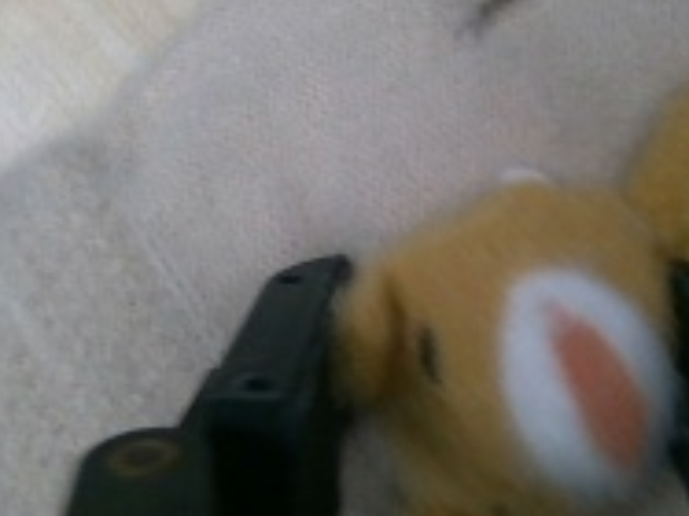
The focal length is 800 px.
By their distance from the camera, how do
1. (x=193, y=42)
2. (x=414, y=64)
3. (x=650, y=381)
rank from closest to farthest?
(x=650, y=381)
(x=414, y=64)
(x=193, y=42)

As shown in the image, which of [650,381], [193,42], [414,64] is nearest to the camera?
[650,381]

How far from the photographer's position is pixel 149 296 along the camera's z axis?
11.9 cm

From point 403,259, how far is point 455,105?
0.075 feet

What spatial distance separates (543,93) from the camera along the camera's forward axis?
0.309 feet

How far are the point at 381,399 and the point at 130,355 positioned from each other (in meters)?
0.047

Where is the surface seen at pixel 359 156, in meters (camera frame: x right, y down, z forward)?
(0.002, -0.012, 0.098)

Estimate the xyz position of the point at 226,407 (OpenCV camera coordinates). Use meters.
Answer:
(-0.010, 0.013, 0.070)

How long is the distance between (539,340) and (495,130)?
0.097ft

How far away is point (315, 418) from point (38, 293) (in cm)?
6.3

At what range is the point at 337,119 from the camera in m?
0.103

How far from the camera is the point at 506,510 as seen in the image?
0.079 m

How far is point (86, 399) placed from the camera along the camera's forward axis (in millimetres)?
120

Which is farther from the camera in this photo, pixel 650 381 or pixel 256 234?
pixel 256 234

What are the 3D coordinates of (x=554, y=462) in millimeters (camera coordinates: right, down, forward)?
(21, 20, 76)

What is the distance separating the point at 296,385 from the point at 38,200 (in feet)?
0.224

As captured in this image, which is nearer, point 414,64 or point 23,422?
point 414,64

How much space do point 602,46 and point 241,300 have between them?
54mm

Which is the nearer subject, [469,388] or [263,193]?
[469,388]

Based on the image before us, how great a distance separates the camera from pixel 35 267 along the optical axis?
0.400 ft

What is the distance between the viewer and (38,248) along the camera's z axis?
122 mm

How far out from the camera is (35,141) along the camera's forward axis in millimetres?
123

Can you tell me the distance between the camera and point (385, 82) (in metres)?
0.099
